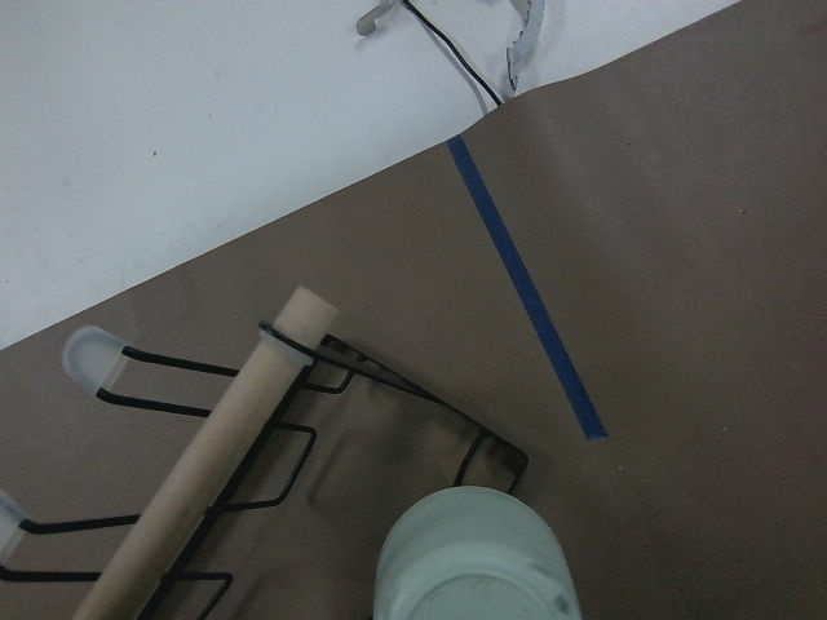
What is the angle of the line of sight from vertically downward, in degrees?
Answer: 19
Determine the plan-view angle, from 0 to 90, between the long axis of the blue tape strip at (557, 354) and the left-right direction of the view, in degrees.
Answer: 68
